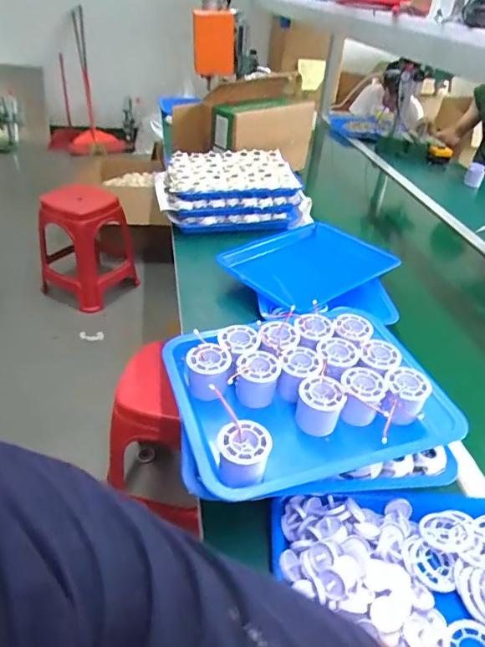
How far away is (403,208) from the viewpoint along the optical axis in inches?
82.55

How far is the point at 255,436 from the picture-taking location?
1.690 ft

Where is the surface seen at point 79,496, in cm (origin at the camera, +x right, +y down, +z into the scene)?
(-7.7, 8.2, 22.1)

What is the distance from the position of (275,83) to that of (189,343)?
3.911 feet

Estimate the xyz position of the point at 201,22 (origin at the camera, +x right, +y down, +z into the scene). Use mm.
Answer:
(-137, -1020, 1583)

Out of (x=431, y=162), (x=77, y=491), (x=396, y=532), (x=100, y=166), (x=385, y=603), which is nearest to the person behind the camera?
(x=77, y=491)

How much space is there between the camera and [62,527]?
20.5 cm

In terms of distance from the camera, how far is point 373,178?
6.816 ft

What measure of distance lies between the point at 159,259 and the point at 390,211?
3.967ft

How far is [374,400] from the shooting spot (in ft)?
1.878

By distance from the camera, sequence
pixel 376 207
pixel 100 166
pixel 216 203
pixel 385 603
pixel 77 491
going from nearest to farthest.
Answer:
pixel 77 491 < pixel 385 603 < pixel 216 203 < pixel 376 207 < pixel 100 166

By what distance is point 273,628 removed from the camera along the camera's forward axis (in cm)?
23.6

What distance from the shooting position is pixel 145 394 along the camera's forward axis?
1.099 m

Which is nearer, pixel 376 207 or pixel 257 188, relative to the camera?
pixel 257 188

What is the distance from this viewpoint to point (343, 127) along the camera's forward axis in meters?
2.322

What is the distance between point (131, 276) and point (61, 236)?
0.341 metres

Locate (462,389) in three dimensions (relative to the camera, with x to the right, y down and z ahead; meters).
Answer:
(0.984, 0.298, 2.097)

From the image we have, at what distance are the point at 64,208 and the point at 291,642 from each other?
1.928m

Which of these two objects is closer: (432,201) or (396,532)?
(396,532)

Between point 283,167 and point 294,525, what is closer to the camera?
point 294,525

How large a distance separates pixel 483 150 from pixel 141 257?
5.770 ft

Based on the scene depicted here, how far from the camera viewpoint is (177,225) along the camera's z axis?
3.802ft

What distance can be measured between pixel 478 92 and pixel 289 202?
1433mm
